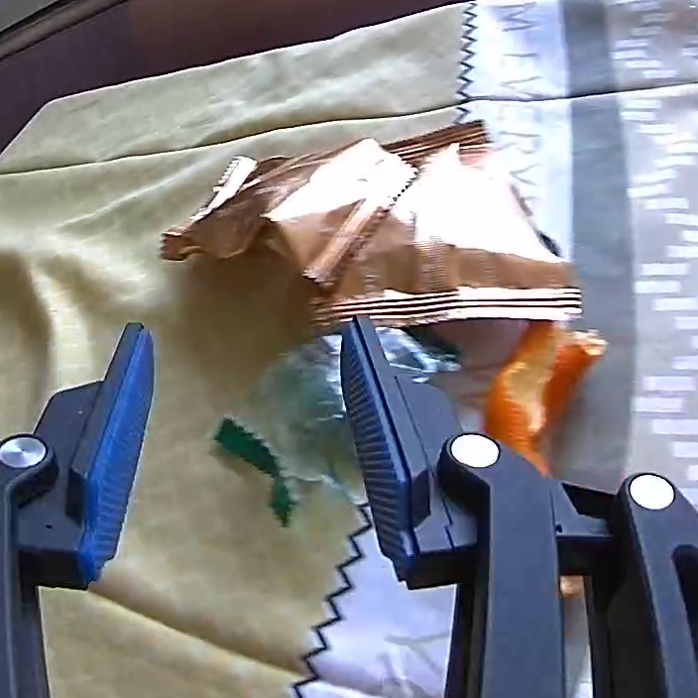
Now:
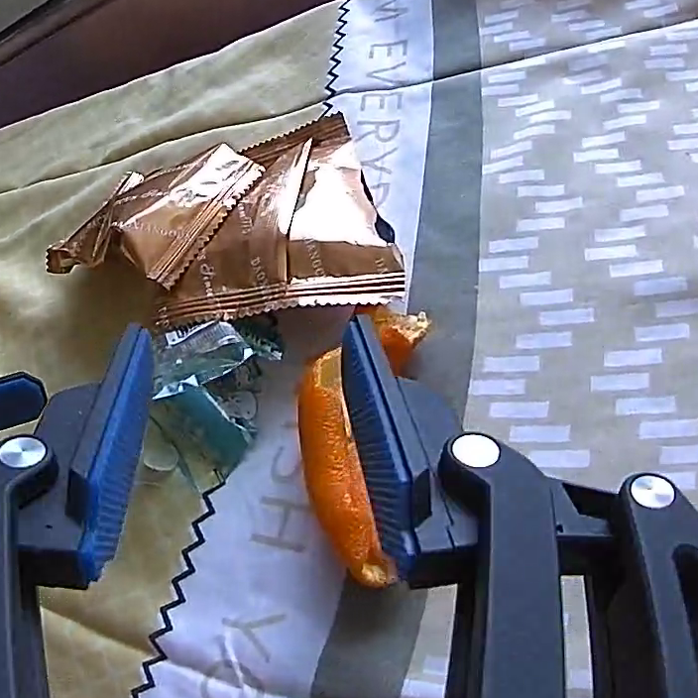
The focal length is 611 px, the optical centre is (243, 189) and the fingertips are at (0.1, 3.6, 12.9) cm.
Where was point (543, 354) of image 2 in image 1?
[697, 375]
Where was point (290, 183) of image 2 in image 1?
[440, 188]
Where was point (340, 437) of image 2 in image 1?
[531, 451]
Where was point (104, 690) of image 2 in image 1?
out of view
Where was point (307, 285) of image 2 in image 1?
[480, 295]
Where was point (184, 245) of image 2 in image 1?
[343, 244]
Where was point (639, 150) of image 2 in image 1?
out of view
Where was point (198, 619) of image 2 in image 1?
[358, 637]
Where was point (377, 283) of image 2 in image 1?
[552, 298]
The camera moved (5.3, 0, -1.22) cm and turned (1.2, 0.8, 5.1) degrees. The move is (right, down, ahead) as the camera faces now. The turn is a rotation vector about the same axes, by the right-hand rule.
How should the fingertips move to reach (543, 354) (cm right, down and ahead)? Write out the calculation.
In image 1: (697, 375)
Lens distortion: too large to triangulate
Depth by eye ≈ 14.8 cm
Right of the camera ≈ 8.2 cm
Down from the camera ≈ 4.5 cm
From the fingertips = (right, down, depth) - fingertips = (8.2, 4.5, 14.8) - (0.1, 3.6, 12.9) = (8.1, 0.9, 1.9) cm
Between the fingers? no
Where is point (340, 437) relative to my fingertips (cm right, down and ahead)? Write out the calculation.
In image 1: (531, 451)
Lens distortion: too large to triangulate
Depth by eye ≈ 14.6 cm
Right of the camera ≈ 2.5 cm
Down from the camera ≈ 6.4 cm
From the fingertips = (right, down, depth) - fingertips = (2.5, 6.4, 14.6) - (0.1, 3.6, 12.9) = (2.4, 2.8, 1.7) cm
Between the fingers? no
